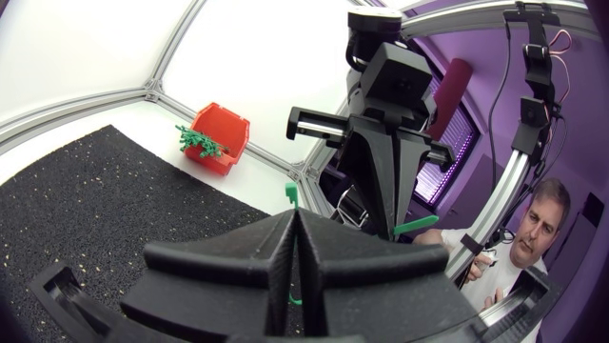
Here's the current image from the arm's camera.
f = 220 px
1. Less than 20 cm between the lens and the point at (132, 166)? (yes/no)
no
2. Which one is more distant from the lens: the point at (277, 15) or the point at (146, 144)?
the point at (277, 15)
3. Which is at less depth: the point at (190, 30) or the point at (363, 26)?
the point at (363, 26)
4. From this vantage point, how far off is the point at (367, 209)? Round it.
16 cm
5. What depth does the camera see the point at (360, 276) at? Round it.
4 cm
